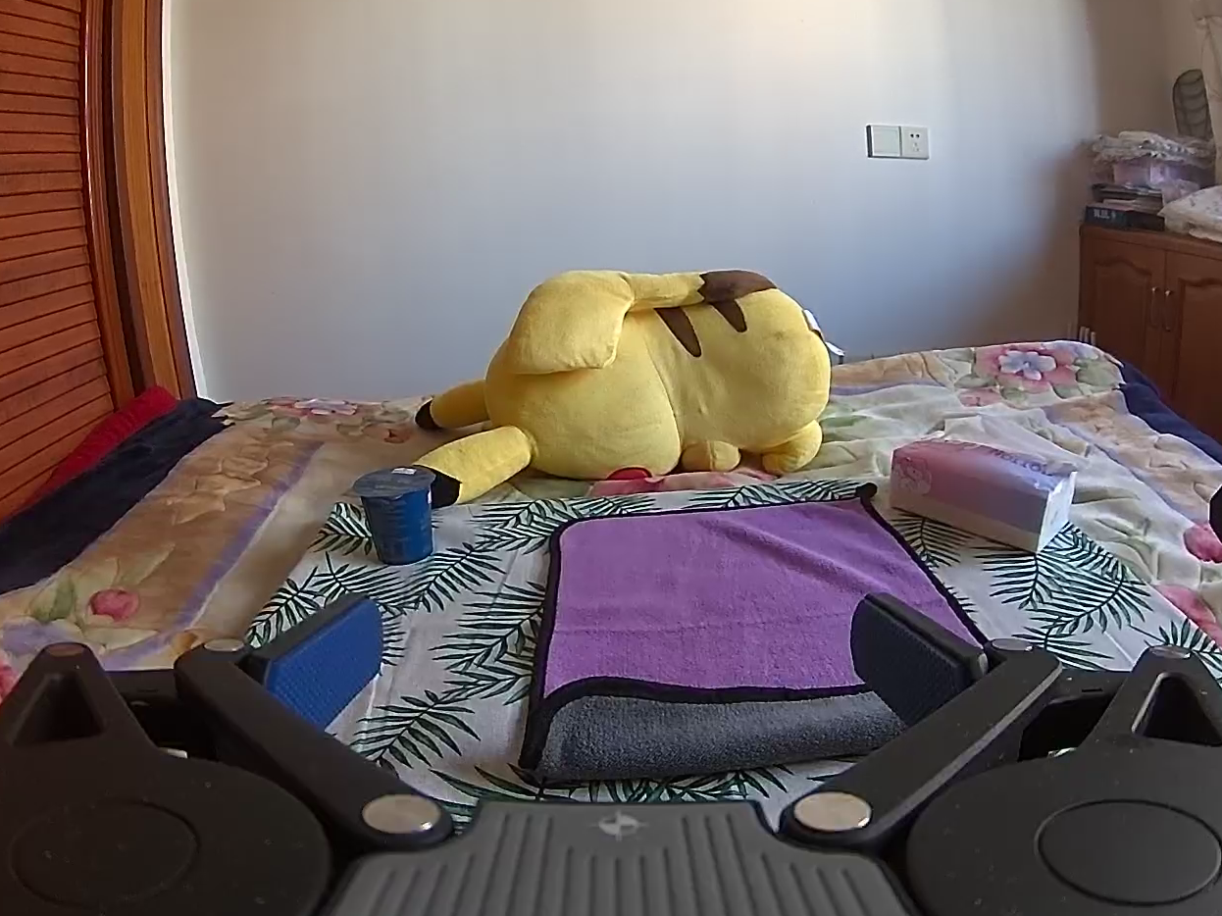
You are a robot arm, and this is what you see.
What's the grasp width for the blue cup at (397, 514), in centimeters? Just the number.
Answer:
5.1
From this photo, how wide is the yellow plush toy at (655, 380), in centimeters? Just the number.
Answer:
20.7
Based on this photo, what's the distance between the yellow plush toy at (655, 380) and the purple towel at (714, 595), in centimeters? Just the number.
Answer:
31.6
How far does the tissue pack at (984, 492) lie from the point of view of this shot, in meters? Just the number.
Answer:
0.542
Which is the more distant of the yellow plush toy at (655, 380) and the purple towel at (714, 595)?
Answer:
yellow plush toy
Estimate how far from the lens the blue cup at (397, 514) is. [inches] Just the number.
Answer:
21.7
